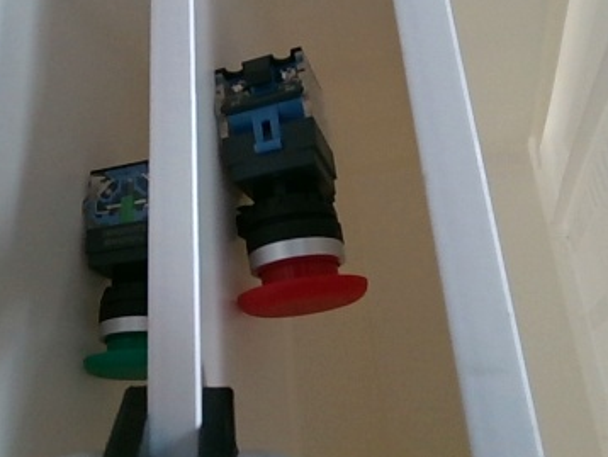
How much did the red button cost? Can't tell from the photo.
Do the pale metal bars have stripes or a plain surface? The pale metal bars have a plain, smooth surface.
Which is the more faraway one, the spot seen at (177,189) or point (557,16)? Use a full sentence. Of the two, the spot seen at (177,189) and point (557,16), the farther is point (557,16).
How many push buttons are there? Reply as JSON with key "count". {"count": 2}
